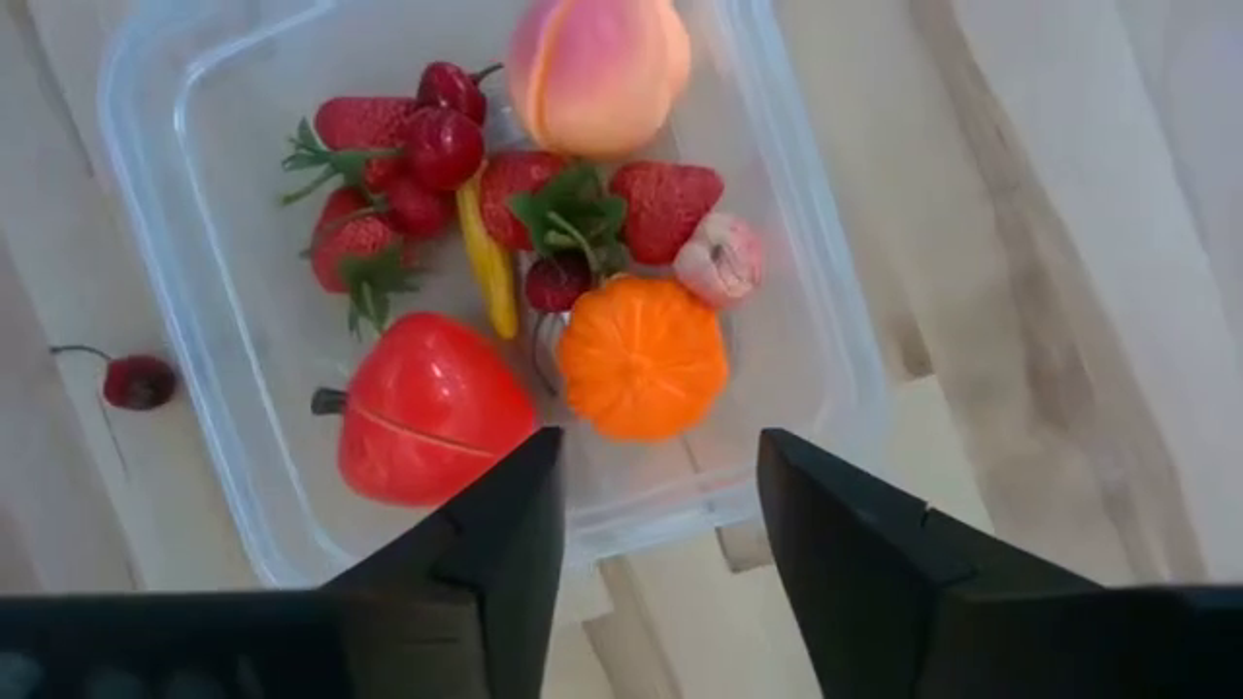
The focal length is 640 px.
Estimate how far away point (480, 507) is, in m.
0.07
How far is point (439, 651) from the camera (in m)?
0.05
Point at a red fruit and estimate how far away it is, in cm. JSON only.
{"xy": [432, 412], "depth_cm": 17.6}
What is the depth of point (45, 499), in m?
0.25
